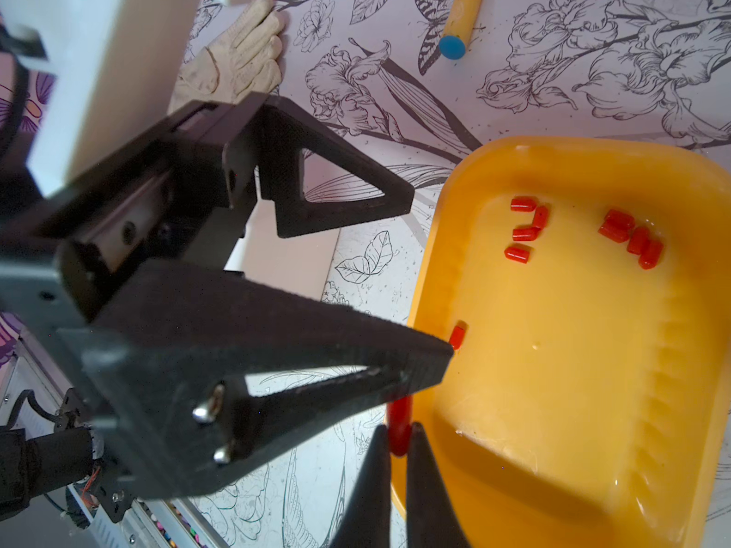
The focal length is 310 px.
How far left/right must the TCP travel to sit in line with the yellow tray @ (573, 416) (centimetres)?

Right by 12.5 centimeters

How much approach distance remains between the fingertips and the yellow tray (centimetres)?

9.4 centimeters

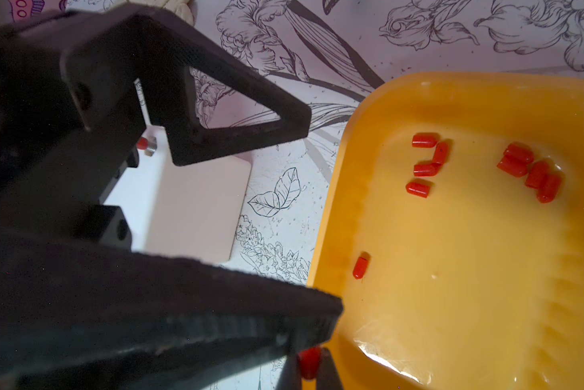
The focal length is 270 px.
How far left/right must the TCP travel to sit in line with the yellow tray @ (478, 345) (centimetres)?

Right by 12.9 centimeters

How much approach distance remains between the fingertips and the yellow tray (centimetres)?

7.9 centimeters

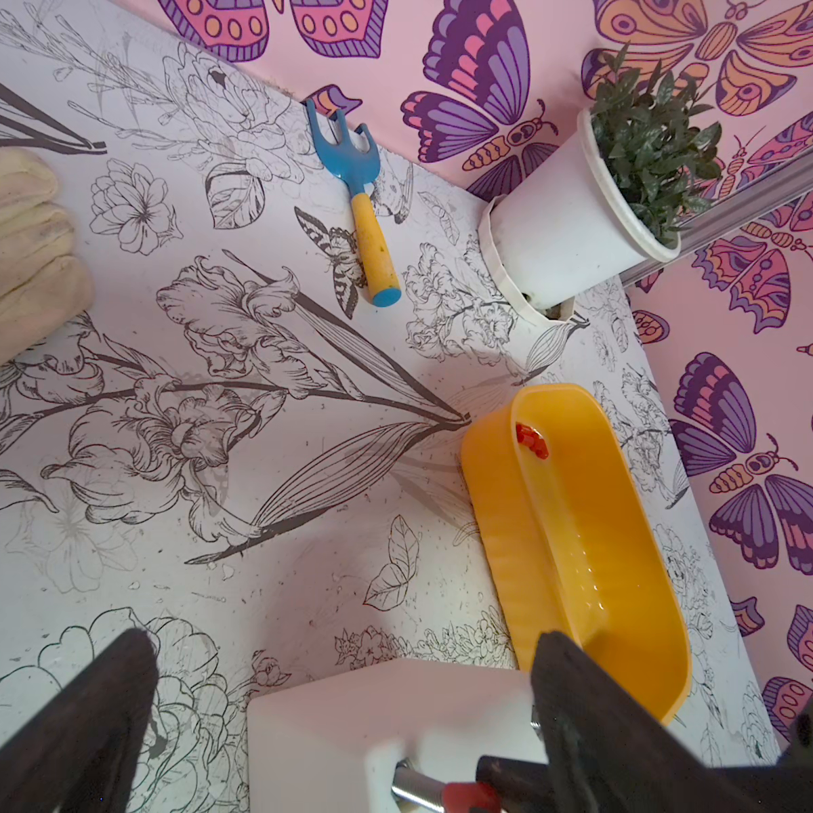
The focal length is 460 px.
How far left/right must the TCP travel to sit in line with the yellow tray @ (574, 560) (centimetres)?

Right by 22.0 centimeters

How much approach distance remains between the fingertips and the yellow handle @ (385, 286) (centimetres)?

30.9 centimeters

